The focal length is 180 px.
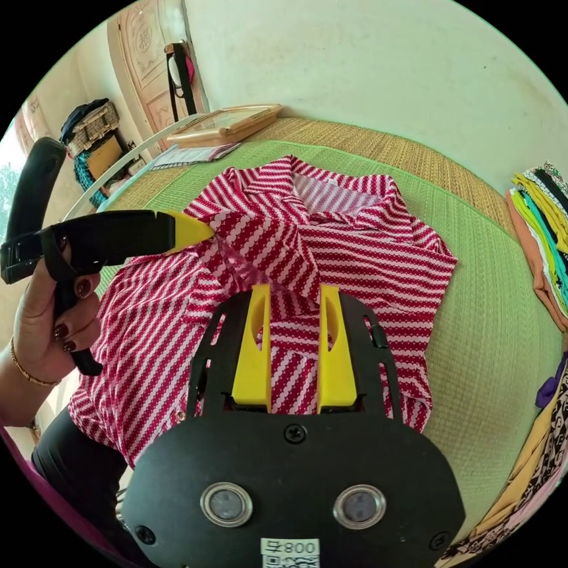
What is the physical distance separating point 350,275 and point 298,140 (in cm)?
46.9

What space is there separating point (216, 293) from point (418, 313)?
255mm

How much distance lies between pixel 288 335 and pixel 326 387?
13.5cm

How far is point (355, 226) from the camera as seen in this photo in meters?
0.260

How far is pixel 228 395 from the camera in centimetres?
6.1

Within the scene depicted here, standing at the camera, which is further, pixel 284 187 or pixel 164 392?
pixel 284 187

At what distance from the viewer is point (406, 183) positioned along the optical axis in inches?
12.58

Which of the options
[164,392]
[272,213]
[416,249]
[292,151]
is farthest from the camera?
[292,151]

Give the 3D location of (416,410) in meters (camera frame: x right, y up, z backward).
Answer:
(0.143, -0.135, -0.138)

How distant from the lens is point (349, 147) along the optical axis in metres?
0.409

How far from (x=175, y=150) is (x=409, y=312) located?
34.29 inches

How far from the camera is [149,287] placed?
0.253m

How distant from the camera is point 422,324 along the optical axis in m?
0.174

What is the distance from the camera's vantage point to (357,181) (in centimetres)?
30.1

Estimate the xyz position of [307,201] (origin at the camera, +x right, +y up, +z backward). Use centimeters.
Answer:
(3.9, 14.4, -30.4)

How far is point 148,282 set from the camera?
0.847 ft

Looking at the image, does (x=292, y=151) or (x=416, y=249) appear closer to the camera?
(x=416, y=249)

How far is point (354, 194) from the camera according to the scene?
301mm

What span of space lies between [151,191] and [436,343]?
73.1cm

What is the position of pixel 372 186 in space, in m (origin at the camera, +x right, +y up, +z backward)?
(0.160, 0.180, -0.288)

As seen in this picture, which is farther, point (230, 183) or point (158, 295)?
point (230, 183)

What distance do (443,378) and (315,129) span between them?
723mm

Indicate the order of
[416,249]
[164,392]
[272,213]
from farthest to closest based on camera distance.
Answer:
[272,213]
[416,249]
[164,392]
